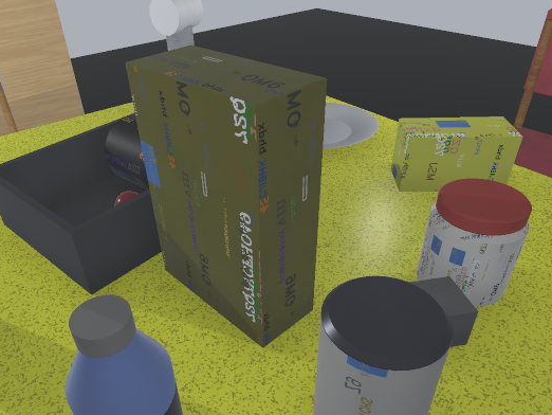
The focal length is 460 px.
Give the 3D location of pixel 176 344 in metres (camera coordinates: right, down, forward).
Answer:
(-0.087, 0.119, 0.385)

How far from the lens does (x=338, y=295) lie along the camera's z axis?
0.281 meters

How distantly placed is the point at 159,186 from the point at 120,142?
0.657ft

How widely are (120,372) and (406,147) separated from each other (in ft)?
1.479

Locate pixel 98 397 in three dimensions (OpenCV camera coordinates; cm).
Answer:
(-8.7, 9.3, 21.2)

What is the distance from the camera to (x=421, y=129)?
22.80 inches

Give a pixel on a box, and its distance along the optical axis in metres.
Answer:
(453,151), 0.569 metres

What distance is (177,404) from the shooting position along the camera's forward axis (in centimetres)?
24.9

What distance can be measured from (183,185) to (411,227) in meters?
0.286

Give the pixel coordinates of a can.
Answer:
(378, 368)

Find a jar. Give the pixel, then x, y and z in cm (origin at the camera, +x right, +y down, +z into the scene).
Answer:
(475,237), at (16.0, 2.5, 38.5)

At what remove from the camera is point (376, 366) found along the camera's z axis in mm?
242

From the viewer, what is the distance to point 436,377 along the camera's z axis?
0.259m

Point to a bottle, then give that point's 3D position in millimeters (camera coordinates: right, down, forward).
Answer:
[127,401], at (-73, 96, 215)

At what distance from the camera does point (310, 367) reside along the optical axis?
36.7 cm

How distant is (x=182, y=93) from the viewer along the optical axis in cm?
31.7

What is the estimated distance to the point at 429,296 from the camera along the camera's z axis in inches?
11.06
